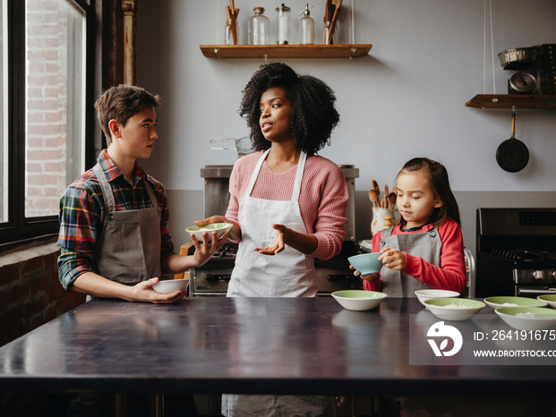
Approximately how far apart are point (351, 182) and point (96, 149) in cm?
161

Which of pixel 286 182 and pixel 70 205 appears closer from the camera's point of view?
pixel 70 205

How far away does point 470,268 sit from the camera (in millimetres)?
2840

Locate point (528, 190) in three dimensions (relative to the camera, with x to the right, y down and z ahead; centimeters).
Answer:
(177, -13, 336)

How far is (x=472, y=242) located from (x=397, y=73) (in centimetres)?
130

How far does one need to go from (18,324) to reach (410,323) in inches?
56.7

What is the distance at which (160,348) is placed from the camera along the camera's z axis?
1.00m

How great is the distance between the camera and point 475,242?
10.9ft

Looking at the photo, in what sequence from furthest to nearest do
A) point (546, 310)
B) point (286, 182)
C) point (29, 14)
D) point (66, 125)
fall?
point (66, 125)
point (29, 14)
point (286, 182)
point (546, 310)

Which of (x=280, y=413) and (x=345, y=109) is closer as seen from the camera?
(x=280, y=413)

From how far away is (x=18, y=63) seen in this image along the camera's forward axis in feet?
6.41

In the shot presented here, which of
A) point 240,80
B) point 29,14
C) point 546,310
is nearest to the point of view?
point 546,310

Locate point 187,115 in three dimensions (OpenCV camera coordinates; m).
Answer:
(-0.63, -0.65, 3.29)

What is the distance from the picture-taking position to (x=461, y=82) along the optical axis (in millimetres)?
3330

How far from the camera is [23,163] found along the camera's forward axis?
200 centimetres

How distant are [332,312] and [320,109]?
86cm

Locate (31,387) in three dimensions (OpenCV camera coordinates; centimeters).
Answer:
(-44, 32, 84)

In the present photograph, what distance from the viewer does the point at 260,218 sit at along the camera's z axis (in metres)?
1.81

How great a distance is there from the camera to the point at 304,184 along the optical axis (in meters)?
1.78

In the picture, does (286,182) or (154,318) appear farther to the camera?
(286,182)

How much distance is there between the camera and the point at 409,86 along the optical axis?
10.9 ft

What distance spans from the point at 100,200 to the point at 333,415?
1051 mm

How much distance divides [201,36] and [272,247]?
228 centimetres
